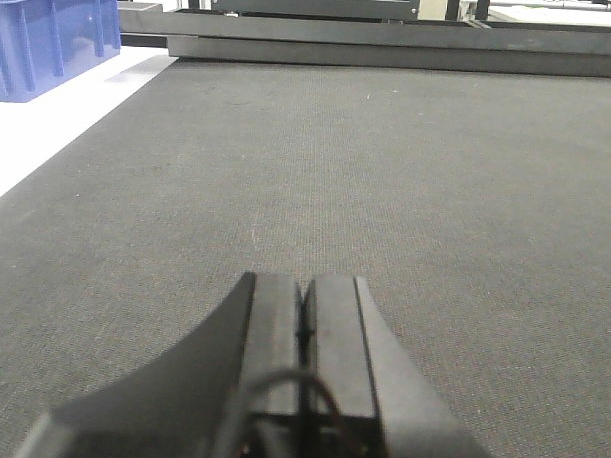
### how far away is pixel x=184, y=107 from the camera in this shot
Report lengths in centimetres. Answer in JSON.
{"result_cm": 70.5}

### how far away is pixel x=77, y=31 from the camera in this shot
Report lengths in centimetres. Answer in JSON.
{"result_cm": 86.8}

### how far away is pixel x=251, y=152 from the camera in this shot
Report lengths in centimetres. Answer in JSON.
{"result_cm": 55.9}

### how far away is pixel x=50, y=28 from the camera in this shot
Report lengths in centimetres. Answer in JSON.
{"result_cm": 79.2}

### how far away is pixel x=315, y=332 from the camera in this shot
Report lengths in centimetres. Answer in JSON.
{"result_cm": 9.4}

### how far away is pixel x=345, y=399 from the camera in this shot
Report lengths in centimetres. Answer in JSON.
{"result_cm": 7.8}

